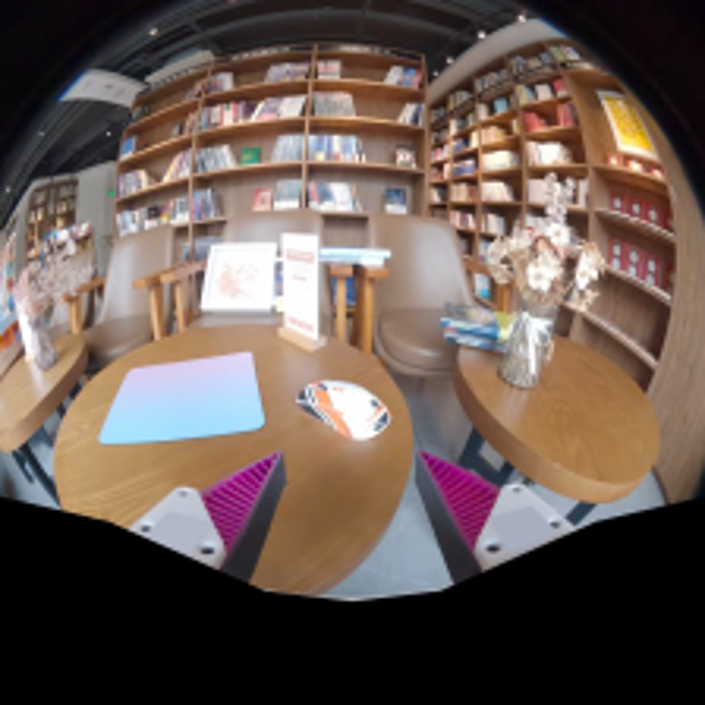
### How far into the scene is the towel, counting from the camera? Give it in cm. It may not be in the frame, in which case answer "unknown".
unknown

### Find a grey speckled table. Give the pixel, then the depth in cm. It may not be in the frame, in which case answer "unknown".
unknown

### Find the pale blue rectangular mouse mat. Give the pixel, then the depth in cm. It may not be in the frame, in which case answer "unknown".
184,398, 35.1 cm

